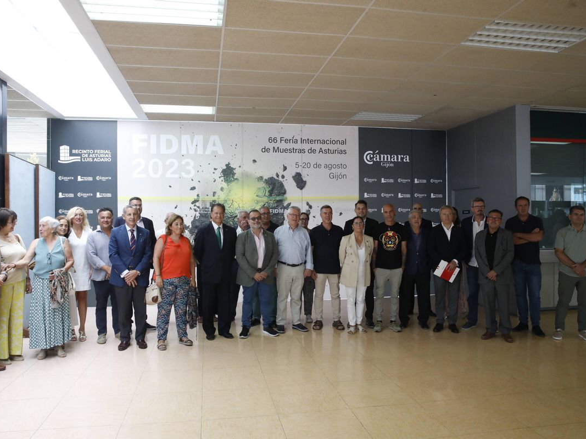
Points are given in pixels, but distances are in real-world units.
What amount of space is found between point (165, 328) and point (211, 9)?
3424 mm

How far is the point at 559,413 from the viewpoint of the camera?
3.33m

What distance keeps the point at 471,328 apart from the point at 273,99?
4.29 m

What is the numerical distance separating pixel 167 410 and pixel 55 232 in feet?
8.80

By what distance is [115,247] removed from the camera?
16.5 feet

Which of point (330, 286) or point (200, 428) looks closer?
point (200, 428)

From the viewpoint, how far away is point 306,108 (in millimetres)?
7217

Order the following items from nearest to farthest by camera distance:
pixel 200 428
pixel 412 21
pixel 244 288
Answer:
1. pixel 200 428
2. pixel 412 21
3. pixel 244 288

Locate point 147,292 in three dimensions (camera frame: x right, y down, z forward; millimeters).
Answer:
(-1665, 832, 5027)

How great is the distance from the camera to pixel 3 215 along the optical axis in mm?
4391

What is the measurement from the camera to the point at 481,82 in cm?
582

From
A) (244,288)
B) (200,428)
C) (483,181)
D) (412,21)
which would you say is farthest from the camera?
(483,181)

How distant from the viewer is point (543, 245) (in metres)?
7.18

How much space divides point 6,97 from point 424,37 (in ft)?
18.7

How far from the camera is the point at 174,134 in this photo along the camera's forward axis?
8.00m

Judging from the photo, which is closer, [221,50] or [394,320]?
[221,50]

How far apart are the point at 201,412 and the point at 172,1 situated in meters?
3.33

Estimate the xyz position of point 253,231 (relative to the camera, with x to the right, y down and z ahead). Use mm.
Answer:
(-500, 156, 5566)

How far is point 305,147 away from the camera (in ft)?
27.6

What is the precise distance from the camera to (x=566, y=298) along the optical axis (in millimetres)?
5493

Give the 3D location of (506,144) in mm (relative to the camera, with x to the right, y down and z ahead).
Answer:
(3437, -1206, 7131)

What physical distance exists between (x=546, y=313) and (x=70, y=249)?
6916 mm

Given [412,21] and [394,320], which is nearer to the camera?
[412,21]
